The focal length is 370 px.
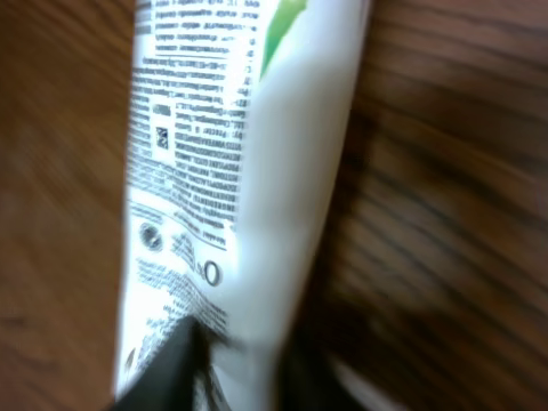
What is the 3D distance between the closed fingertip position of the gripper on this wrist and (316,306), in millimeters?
25

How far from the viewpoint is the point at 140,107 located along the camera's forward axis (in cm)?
13.2

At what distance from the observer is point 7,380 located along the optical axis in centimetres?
18.6

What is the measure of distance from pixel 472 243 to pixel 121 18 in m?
0.142

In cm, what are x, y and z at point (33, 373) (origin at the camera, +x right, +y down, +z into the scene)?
(-12.1, 8.5, 17.4)

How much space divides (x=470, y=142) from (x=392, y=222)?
2.5 cm

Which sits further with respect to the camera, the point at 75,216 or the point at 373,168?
the point at 75,216

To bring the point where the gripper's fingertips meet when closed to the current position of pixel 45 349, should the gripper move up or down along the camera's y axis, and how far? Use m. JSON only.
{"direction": "down", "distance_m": 0.036}

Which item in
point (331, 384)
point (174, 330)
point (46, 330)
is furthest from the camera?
point (46, 330)

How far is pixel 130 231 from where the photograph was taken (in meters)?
0.136

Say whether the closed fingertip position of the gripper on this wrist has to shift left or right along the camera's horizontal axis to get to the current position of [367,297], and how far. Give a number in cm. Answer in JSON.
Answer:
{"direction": "right", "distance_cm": 3.3}

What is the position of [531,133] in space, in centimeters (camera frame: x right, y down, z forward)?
(5.4, -1.5, 8.3)

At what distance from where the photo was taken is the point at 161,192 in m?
0.124

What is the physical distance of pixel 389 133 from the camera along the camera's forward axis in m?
0.096

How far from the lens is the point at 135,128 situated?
135mm

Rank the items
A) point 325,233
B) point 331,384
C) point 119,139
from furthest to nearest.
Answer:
point 119,139 > point 325,233 > point 331,384

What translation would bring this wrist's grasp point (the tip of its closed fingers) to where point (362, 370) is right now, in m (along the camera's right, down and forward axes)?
(0.033, 0.009, 0.006)

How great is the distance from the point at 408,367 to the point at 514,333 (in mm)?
25

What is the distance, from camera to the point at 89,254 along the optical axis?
151 millimetres

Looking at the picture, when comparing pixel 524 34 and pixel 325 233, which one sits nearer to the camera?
pixel 524 34

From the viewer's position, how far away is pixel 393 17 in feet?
0.312

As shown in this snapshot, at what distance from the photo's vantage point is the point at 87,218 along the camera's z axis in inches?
5.95

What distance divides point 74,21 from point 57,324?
0.138 metres

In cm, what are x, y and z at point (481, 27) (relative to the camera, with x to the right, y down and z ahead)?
(4.6, -4.0, 8.7)

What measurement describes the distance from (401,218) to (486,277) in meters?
0.022

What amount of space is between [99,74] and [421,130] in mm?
125

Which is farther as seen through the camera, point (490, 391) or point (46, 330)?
point (46, 330)
